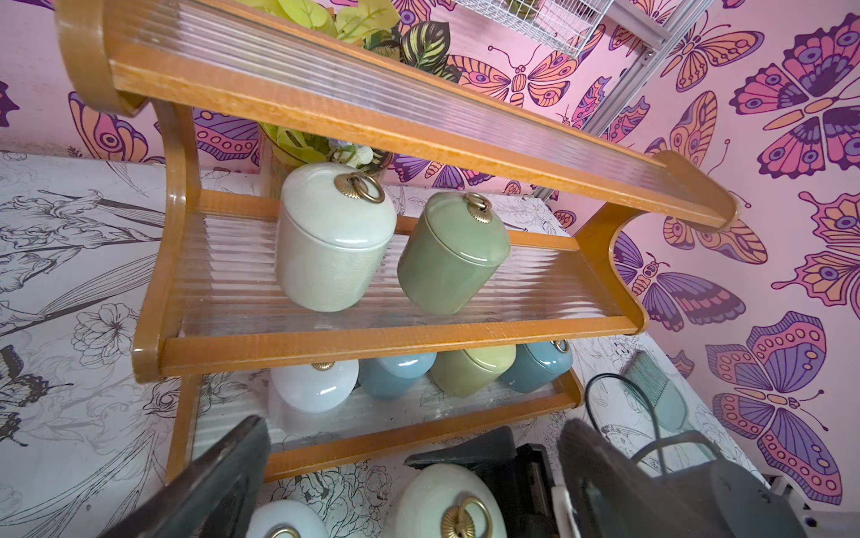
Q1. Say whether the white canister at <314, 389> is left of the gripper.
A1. yes

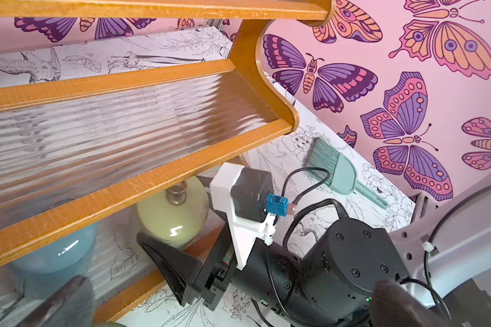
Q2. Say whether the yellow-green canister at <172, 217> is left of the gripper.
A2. yes

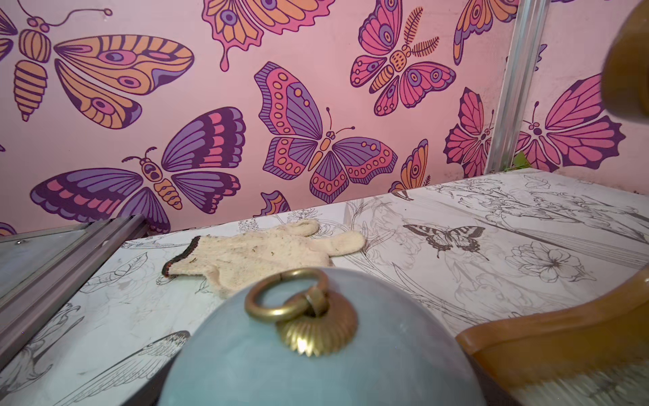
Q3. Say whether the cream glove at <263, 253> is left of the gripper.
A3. yes

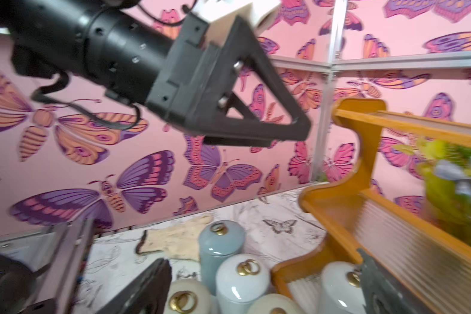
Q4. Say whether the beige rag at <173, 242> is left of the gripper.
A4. yes

